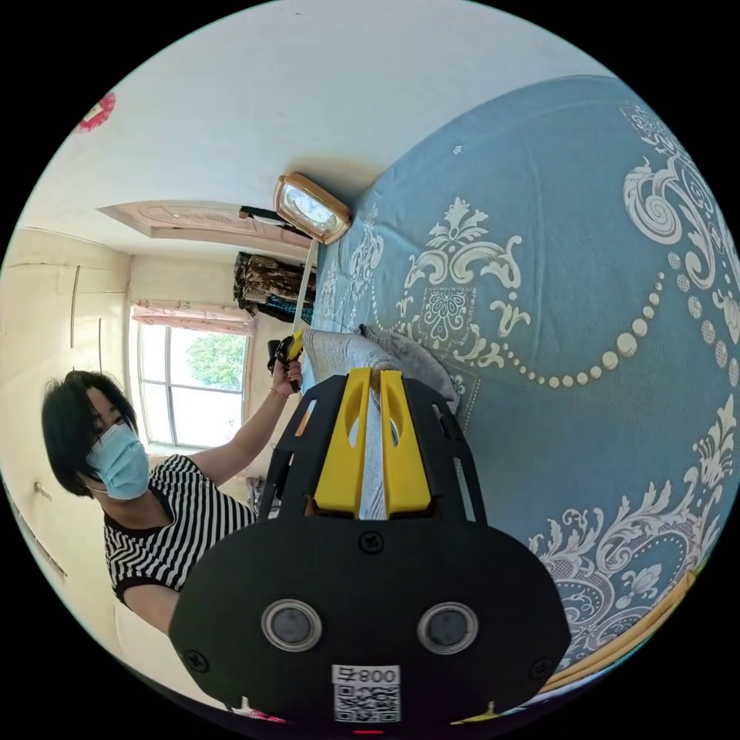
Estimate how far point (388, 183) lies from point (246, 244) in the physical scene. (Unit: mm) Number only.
1856
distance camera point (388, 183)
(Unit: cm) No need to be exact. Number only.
50
